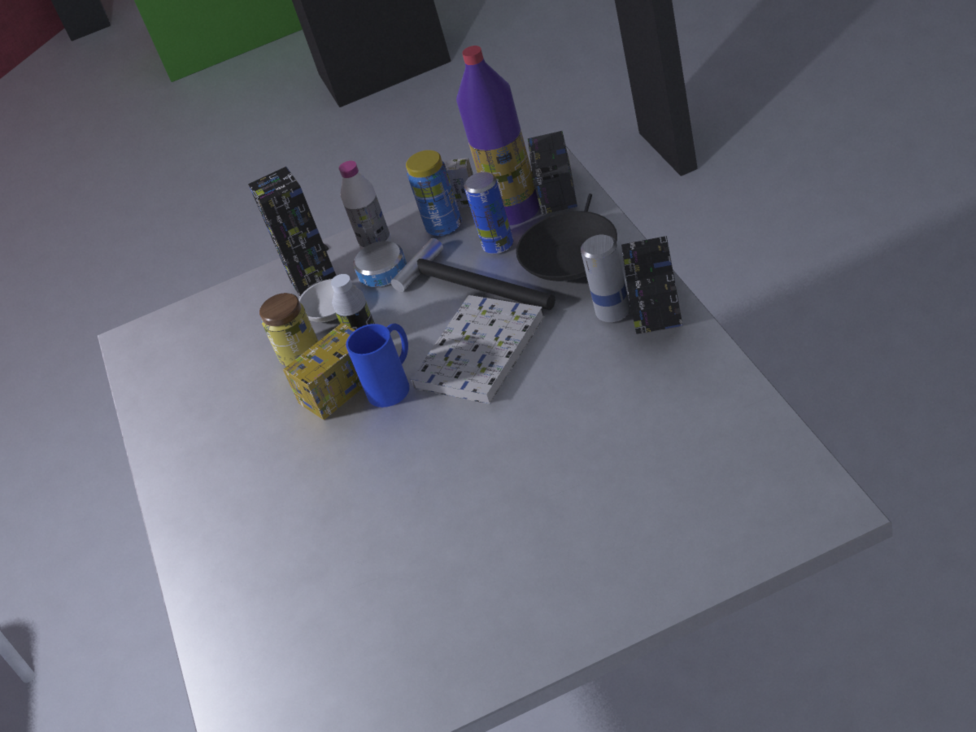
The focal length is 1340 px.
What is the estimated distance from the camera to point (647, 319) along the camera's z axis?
1.97 m

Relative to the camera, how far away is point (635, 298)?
1.94 m

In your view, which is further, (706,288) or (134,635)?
(706,288)

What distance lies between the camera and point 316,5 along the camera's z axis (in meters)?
4.00

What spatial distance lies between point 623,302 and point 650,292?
0.222 ft

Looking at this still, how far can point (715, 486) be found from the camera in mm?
1748

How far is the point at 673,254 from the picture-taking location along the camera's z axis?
10.977 feet

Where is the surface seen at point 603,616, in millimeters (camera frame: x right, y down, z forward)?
(141, 307, 1642)

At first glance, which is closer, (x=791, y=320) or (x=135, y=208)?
(x=791, y=320)

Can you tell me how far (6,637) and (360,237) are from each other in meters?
1.35

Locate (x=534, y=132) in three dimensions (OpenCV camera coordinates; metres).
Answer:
(0.135, -0.673, 3.878)

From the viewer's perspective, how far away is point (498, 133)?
6.988ft

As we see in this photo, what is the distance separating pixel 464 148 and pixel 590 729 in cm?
196.9

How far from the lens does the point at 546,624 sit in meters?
1.65

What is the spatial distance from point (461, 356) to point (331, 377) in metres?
0.20

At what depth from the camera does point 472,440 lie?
1911mm

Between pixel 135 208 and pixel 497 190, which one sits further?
pixel 135 208
